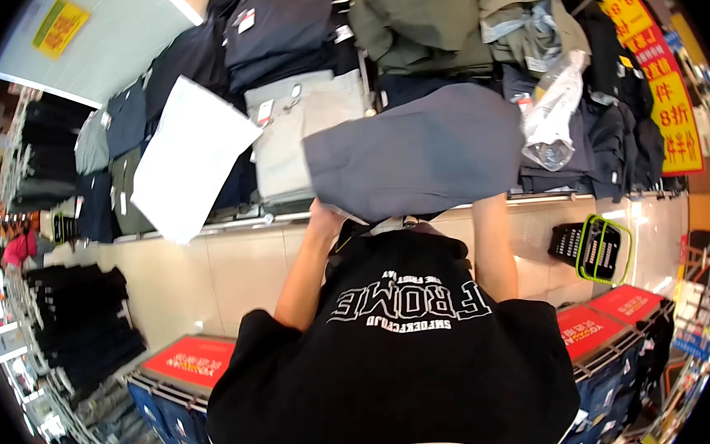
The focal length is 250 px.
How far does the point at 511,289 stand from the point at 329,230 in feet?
1.04

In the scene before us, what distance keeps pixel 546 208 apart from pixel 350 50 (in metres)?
1.46

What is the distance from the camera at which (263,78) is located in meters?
0.59

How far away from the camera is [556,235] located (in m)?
1.22

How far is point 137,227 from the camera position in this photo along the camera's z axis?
634mm

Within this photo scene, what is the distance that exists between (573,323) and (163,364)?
239.9 cm

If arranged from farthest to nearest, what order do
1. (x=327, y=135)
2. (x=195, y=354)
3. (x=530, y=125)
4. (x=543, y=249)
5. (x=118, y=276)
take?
(x=118, y=276), (x=543, y=249), (x=195, y=354), (x=530, y=125), (x=327, y=135)

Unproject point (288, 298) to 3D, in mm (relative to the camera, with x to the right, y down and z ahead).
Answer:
(-112, 130, 407)

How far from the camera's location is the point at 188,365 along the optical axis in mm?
1006

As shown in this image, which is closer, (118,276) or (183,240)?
(183,240)

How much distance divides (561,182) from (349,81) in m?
0.71

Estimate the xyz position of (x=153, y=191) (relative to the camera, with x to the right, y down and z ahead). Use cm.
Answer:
(-60.5, -9.1, 57.7)

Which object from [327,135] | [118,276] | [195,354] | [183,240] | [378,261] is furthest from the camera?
[118,276]

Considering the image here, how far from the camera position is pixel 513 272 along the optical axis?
0.35 metres

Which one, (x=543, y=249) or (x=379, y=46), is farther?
(x=543, y=249)

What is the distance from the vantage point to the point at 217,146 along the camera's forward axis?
56.9 cm

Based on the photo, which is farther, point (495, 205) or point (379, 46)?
point (379, 46)

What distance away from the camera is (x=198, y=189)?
57.6 centimetres

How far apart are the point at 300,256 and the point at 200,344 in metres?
1.51

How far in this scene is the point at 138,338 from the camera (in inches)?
56.36

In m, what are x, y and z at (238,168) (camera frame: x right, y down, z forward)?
(-0.305, -0.140, 0.605)

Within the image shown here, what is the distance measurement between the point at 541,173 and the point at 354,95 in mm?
567

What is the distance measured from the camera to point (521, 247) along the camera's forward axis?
4.534 ft
